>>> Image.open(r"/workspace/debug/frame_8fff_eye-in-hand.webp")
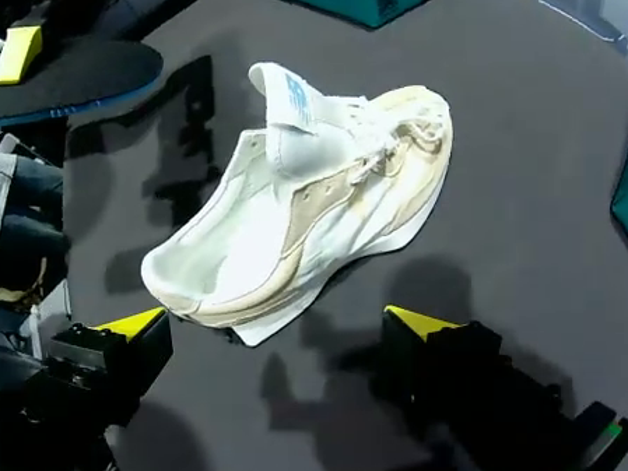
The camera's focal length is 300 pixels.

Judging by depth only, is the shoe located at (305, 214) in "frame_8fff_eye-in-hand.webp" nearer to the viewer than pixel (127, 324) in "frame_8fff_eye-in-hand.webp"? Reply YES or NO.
NO
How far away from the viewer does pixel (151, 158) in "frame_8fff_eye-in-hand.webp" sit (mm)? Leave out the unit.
382
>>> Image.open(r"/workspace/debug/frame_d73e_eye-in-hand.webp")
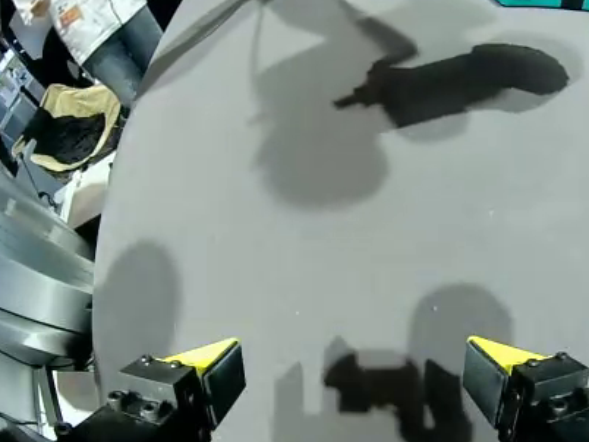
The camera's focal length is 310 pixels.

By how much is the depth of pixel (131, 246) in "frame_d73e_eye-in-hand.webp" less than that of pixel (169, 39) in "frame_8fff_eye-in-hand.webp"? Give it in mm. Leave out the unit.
235
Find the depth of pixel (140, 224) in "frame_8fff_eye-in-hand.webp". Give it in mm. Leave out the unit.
339
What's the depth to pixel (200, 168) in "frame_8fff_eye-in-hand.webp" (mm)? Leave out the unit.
344
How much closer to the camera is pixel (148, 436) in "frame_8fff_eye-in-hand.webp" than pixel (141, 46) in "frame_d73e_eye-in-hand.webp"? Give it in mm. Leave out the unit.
693
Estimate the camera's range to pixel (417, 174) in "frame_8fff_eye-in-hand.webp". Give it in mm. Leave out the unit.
214
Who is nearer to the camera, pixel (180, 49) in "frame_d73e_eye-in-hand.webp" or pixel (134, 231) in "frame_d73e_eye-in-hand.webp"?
pixel (134, 231) in "frame_d73e_eye-in-hand.webp"
